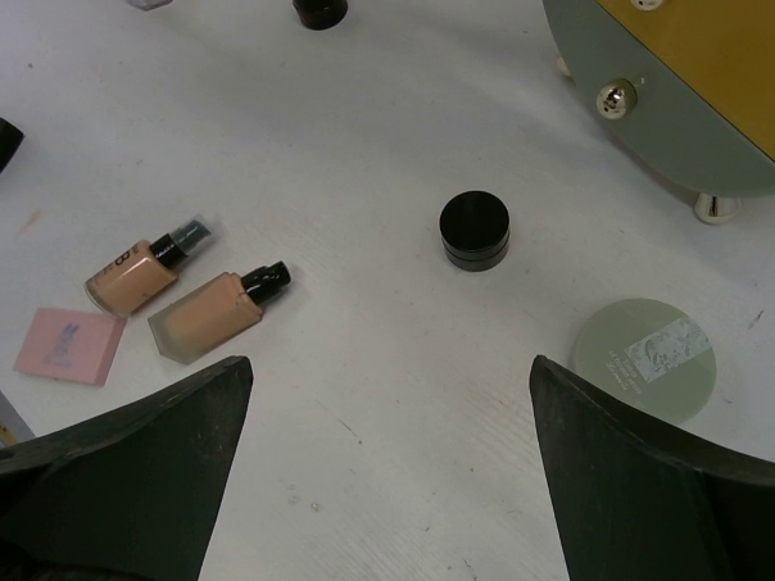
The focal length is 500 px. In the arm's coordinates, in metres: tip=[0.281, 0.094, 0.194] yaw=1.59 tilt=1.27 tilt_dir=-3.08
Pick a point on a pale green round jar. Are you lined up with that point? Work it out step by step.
Pale green round jar: at (646, 359)
Where the gripper would land if it went straight down: (445, 446)
Error right in the picture ≈ 0.118 m
Error up in the picture ≈ 0.042 m
Picture right, in the arm's axes = (cos(yaw), sin(yaw)) = (cos(1.59), sin(1.59)) = (-0.019, 1.000)
Picture up, in the arm's axes = (-sin(yaw), cos(yaw)) = (-1.000, -0.019)
Move = error right × picture right + error up × picture up = 0.118 × (-0.019, 1.000) + 0.042 × (-1.000, -0.019) = (-0.044, 0.117) m
Target = tip + move = (0.281, 0.094) + (-0.044, 0.117) = (0.237, 0.211) m
Distance to move = √((-0.044)² + 0.117²) = 0.125 m
Lined up (within 0.02 m)? 0.125 ≥ 0.02, so no
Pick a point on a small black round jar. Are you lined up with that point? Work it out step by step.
Small black round jar: at (474, 230)
Where the gripper would land if it went straight down: (445, 446)
Error right in the picture ≈ 0.025 m
Error up in the picture ≈ 0.130 m
Picture right, in the arm's axes = (cos(yaw), sin(yaw)) = (cos(1.59), sin(1.59)) = (-0.019, 1.000)
Picture up, in the arm's axes = (-sin(yaw), cos(yaw)) = (-1.000, -0.019)
Move = error right × picture right + error up × picture up = 0.025 × (-0.019, 1.000) + 0.130 × (-1.000, -0.019) = (-0.130, 0.023) m
Target = tip + move = (0.281, 0.094) + (-0.130, 0.023) = (0.151, 0.117) m
Distance to move = √((-0.130)² + 0.023²) = 0.132 m
Lined up (within 0.02 m)? 0.132 ≥ 0.02, so no
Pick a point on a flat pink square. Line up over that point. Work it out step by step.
Flat pink square: at (71, 344)
Where the gripper would land if it went straight down: (445, 446)
Error right in the picture ≈ -0.278 m
Error up in the picture ≈ 0.076 m
Picture right, in the arm's axes = (cos(yaw), sin(yaw)) = (cos(1.59), sin(1.59)) = (-0.019, 1.000)
Picture up, in the arm's axes = (-sin(yaw), cos(yaw)) = (-1.000, -0.019)
Move = error right × picture right + error up × picture up = -0.278 × (-0.019, 1.000) + 0.076 × (-1.000, -0.019) = (-0.071, -0.279) m
Target = tip + move = (0.281, 0.094) + (-0.071, -0.279) = (0.210, -0.185) m
Distance to move = √((-0.071)² + (-0.279)²) = 0.288 m
Already lined up (within 0.02 m)? 0.288 ≥ 0.02, so no
